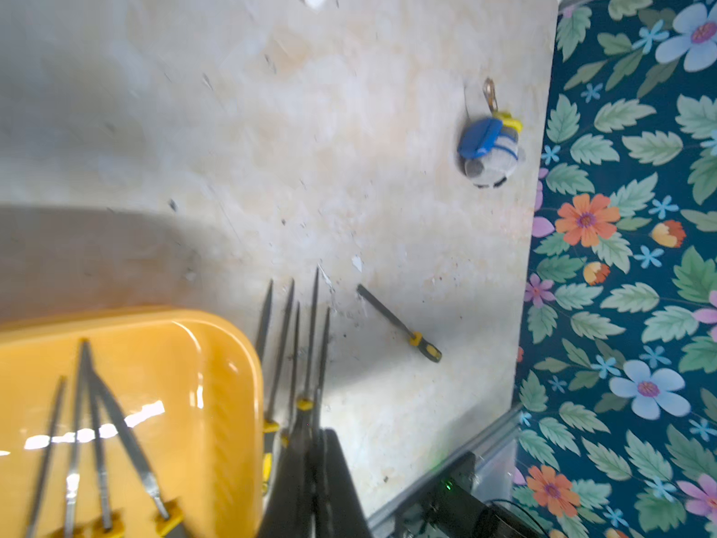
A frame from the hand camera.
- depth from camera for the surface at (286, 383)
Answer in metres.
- around 0.270 m
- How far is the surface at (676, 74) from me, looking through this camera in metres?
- around 0.529 m
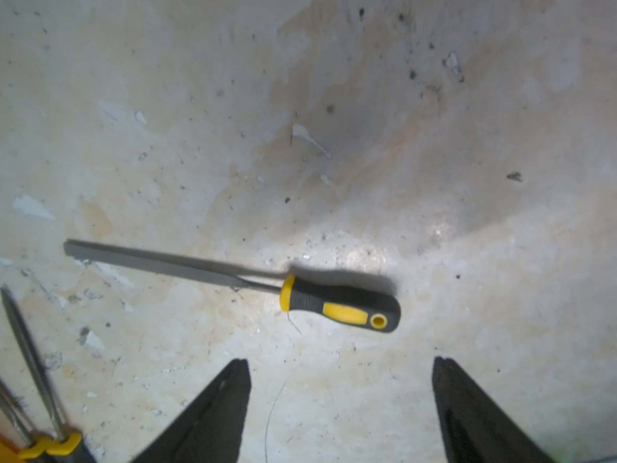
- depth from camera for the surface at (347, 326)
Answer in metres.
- around 0.150 m
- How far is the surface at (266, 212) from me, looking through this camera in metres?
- around 0.131 m
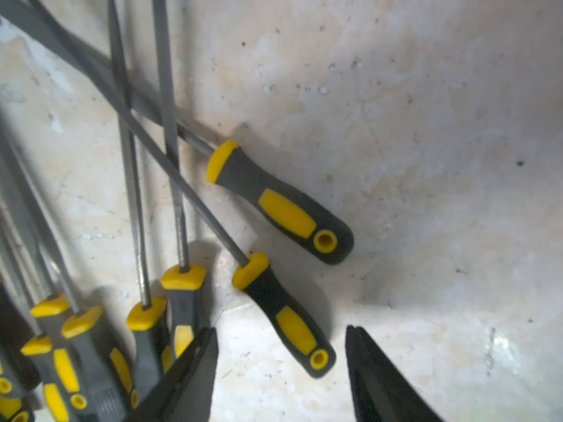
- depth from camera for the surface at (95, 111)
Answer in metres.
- around 0.090 m
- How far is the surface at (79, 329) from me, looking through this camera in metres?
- around 0.104 m
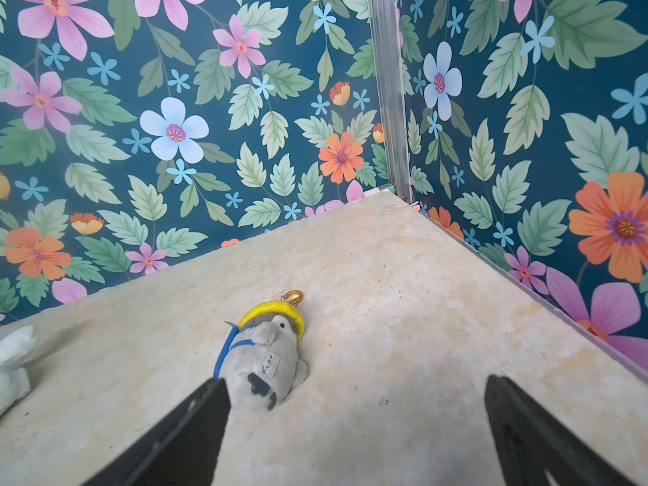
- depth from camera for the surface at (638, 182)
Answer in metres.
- around 0.186 m
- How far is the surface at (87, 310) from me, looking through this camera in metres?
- around 0.440 m
